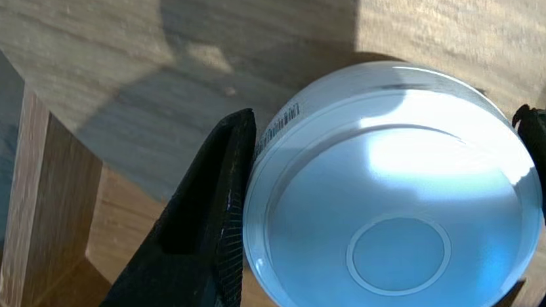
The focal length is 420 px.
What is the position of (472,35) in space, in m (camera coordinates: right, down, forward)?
(0.078, -0.046, 0.156)

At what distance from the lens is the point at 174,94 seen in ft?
0.617

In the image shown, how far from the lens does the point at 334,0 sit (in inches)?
6.42

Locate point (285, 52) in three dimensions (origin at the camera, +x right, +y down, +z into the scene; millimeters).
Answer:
(5, -41, 174)

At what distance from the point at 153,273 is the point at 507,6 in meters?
0.153

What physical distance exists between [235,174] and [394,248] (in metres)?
0.038

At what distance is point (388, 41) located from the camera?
6.48 inches

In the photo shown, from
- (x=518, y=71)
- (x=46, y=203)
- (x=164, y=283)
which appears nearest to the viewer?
(x=164, y=283)

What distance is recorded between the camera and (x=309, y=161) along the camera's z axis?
3.44 inches

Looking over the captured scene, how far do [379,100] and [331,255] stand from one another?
0.036 m

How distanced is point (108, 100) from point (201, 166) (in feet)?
0.387

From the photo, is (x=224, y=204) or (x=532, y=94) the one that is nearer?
(x=224, y=204)

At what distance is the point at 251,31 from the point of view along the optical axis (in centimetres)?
17.4

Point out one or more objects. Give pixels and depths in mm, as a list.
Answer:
- white jar [391, 202]: 88 mm

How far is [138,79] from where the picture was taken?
189 millimetres

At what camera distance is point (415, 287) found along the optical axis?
0.097 meters

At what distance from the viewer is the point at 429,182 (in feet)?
0.280

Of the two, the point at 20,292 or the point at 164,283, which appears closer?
the point at 164,283
